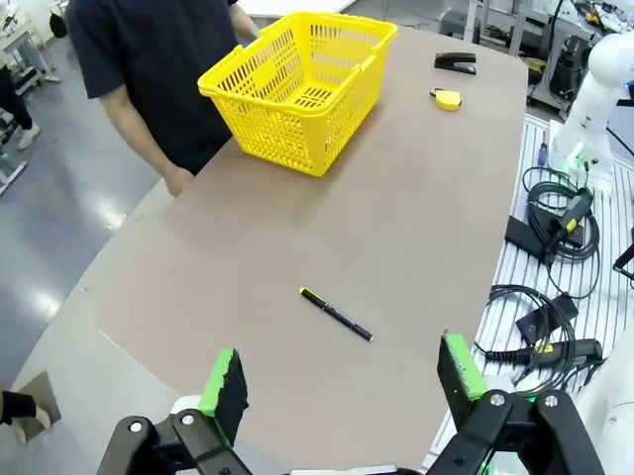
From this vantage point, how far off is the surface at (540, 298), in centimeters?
62.0 cm

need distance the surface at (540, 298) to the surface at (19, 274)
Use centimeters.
265.7 cm

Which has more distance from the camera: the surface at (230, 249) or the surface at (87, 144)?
the surface at (87, 144)

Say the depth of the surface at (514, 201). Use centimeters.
78.0 cm

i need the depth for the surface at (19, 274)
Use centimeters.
176.9 cm

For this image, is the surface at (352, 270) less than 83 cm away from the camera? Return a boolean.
true

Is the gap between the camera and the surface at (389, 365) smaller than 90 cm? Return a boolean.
true

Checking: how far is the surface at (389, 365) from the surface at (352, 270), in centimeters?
16.1 cm

